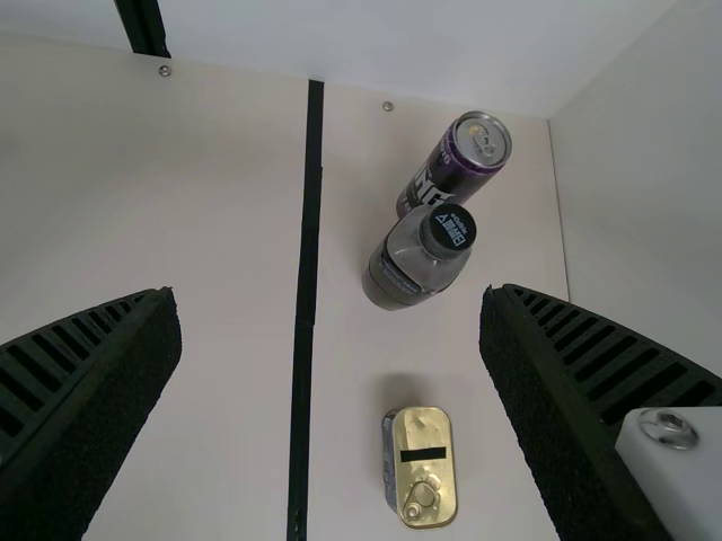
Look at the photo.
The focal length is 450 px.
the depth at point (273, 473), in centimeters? 40.2 cm
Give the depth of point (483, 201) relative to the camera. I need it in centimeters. 53.5 cm
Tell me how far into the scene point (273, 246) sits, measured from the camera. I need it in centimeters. 46.0 cm
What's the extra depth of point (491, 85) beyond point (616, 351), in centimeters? 45.0 cm
